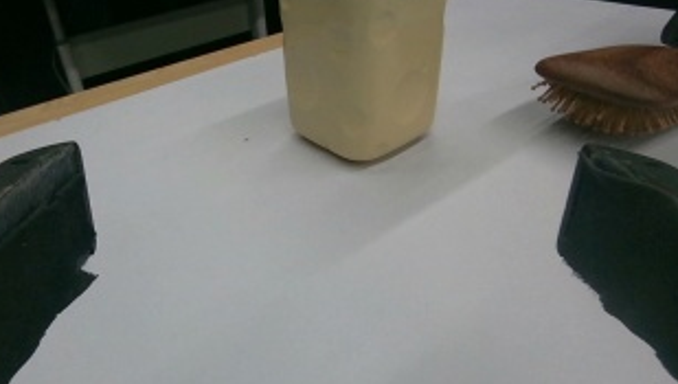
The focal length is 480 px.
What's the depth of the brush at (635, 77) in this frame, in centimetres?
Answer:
Looks like 31.2 centimeters.
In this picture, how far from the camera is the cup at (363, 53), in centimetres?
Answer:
I'd say 26.4 centimeters.
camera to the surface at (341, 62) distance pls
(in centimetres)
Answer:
Close to 27.2 centimeters.
